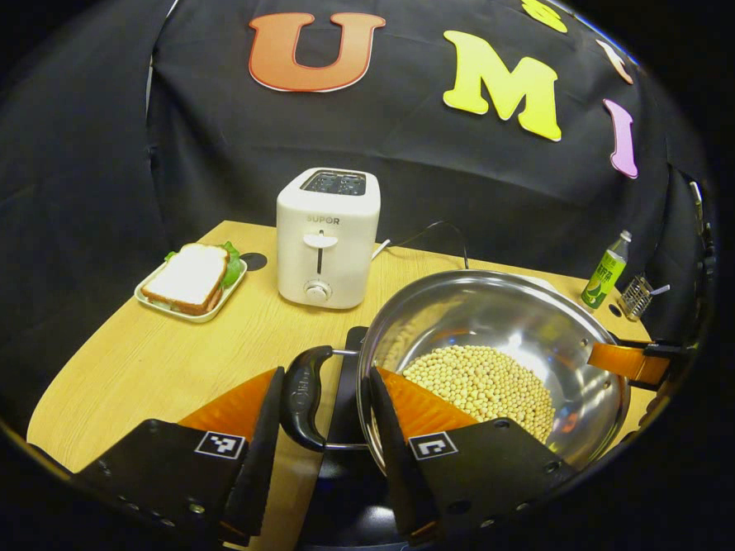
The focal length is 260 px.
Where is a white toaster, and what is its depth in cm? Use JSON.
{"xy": [331, 197], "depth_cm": 27.9}
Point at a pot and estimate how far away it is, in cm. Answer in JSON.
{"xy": [467, 307], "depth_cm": 22.5}
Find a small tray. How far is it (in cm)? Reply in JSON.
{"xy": [155, 305], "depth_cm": 27.9}
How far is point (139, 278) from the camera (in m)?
0.560
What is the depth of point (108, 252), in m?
0.460
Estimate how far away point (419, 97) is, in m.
0.451
